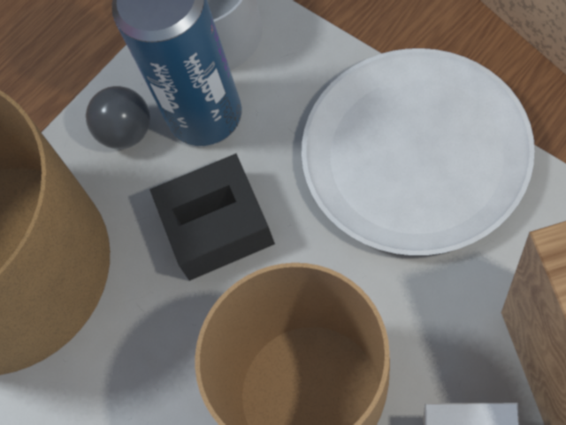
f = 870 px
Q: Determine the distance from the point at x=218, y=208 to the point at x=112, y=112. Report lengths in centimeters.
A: around 9 cm
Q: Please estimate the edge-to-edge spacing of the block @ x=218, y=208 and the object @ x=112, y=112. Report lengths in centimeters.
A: around 4 cm
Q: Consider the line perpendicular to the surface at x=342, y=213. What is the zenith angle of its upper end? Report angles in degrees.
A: around 32 deg
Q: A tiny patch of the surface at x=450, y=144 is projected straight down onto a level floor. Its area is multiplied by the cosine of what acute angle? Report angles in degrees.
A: around 0 deg
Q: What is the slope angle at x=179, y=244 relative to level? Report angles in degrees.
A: around 0 deg
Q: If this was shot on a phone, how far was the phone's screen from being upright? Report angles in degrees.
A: around 65 deg
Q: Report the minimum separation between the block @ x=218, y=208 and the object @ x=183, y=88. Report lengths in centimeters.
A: around 3 cm
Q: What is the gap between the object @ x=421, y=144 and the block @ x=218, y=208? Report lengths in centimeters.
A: around 3 cm
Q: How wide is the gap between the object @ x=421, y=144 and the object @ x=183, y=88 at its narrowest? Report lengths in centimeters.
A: around 5 cm
